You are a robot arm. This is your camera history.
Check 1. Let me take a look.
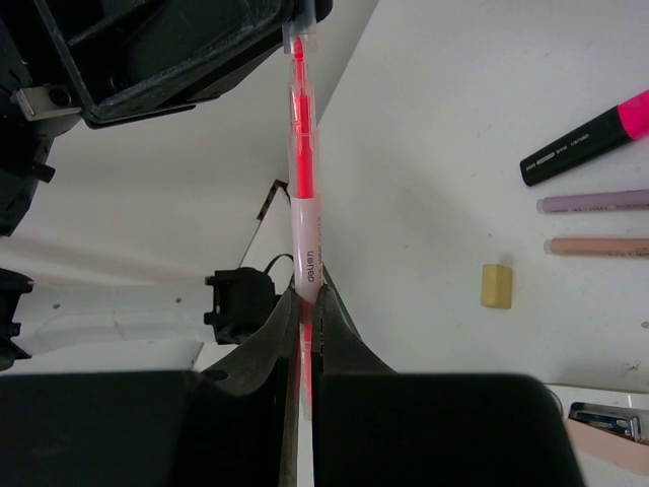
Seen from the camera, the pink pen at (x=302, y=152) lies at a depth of twelve centimetres.
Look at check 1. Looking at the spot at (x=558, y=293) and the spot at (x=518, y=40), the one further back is the spot at (x=518, y=40).
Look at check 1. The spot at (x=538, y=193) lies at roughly thirty-one centimetres from the camera.
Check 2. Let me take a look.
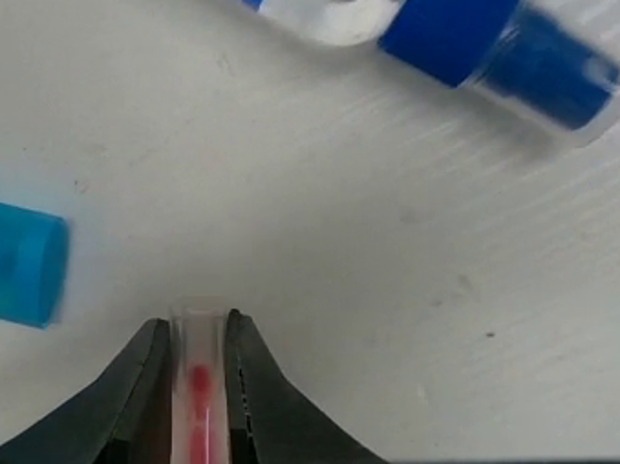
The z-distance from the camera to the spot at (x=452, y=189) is fifteen centimetres.
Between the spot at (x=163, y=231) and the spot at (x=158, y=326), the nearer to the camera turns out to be the spot at (x=158, y=326).
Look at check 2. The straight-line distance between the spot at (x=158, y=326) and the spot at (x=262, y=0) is six centimetres.
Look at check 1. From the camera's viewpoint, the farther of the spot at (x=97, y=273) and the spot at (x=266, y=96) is the spot at (x=97, y=273).
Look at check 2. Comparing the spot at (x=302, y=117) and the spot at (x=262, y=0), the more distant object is the spot at (x=302, y=117).
